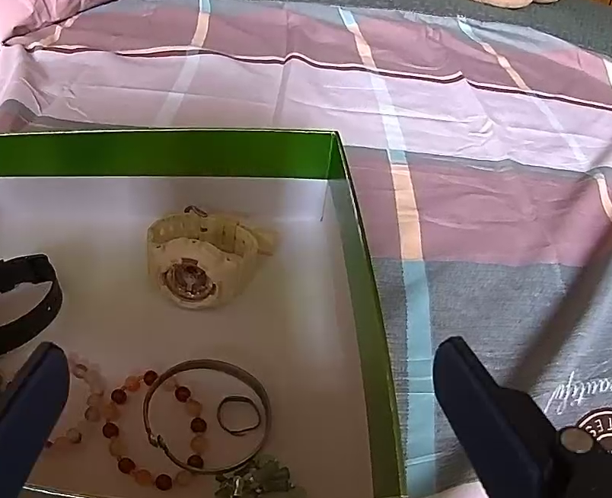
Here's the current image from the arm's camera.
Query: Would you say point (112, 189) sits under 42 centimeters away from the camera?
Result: Yes
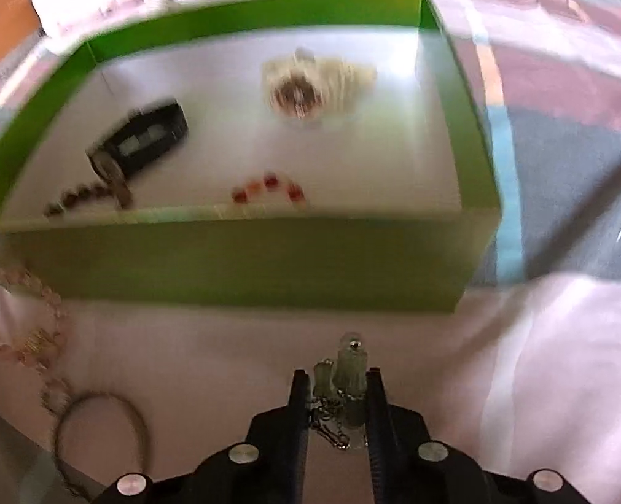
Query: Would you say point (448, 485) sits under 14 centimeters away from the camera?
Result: Yes
